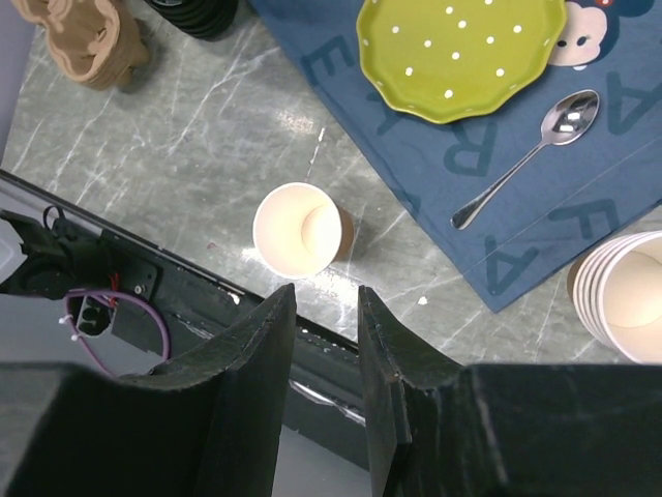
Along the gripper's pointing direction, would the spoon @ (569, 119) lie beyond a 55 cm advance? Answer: no
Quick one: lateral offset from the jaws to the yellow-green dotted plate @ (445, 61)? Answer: It's 11.0 cm to the right.
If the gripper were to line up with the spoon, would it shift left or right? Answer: Confirmed: right.
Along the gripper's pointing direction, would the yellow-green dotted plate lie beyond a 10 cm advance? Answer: yes
